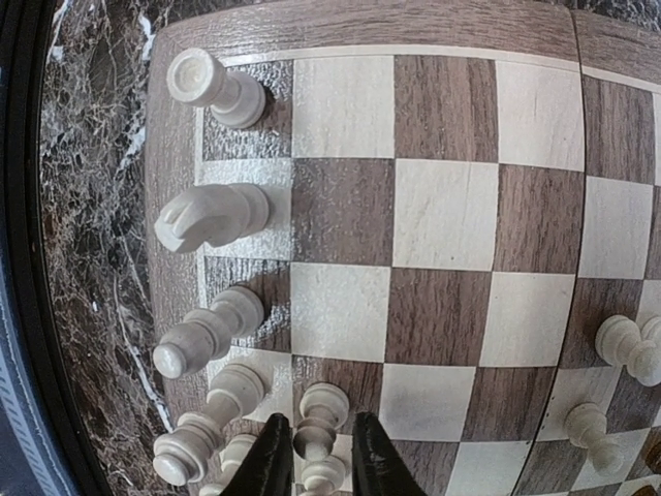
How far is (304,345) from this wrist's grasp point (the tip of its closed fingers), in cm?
2.7

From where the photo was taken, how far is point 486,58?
0.083 metres

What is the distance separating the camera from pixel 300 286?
10.6 cm

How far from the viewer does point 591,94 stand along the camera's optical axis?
77 millimetres

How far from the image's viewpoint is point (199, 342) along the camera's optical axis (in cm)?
7.8

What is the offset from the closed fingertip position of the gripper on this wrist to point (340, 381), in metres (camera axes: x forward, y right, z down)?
(0.015, 0.006, -0.009)

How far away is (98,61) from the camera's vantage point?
0.445ft

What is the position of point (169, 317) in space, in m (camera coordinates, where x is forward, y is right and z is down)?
(0.119, -0.055, 0.025)

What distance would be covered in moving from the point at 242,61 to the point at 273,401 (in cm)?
11.3

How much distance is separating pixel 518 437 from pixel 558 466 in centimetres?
2.8

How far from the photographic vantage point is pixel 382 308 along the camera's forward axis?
10.2 cm

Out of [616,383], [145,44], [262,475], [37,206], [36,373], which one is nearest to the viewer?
[262,475]

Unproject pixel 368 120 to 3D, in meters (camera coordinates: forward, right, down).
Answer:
(0.094, 0.013, -0.036)

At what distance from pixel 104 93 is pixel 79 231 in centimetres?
7.1

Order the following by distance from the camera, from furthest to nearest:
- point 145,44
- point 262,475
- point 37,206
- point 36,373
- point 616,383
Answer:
point 36,373 → point 37,206 → point 145,44 → point 616,383 → point 262,475

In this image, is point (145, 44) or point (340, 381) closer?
point (340, 381)

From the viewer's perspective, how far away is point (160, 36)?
0.102 m

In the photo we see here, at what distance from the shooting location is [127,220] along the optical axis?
0.145 m

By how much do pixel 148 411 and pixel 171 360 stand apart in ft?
0.420

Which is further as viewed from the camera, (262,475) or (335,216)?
(335,216)

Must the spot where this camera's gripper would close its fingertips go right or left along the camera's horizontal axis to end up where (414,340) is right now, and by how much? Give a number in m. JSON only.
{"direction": "right", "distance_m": 0.028}

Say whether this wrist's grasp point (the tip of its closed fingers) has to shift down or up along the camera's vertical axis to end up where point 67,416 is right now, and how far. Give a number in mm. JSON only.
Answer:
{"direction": "down", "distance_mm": 66}

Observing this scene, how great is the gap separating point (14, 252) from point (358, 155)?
0.222m

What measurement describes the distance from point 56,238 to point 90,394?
96mm

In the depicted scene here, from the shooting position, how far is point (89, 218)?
0.491ft

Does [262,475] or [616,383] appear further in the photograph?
[616,383]

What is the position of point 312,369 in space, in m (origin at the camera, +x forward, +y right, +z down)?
(0.110, -0.003, 0.039)
